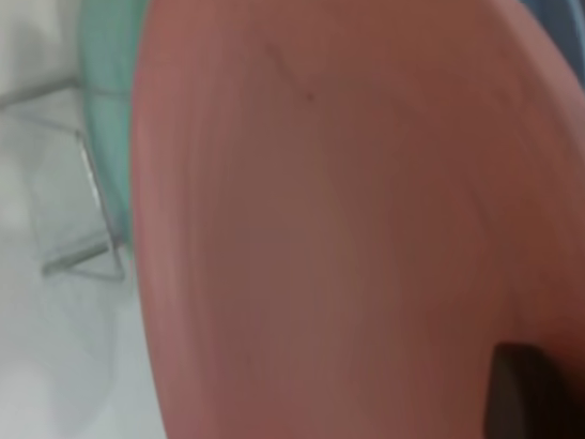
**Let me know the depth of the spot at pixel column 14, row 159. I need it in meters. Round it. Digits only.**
0.32

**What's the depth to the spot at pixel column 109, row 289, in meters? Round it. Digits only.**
0.36

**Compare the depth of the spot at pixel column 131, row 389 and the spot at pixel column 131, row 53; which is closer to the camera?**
spot at pixel column 131, row 53

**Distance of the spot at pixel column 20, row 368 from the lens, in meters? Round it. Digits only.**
0.34

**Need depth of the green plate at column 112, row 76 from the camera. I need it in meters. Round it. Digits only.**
0.30

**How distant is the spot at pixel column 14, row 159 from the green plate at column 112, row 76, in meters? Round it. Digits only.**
0.07

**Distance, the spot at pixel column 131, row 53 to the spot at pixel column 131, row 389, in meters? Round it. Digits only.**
0.19

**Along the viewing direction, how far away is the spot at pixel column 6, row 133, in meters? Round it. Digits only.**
0.32

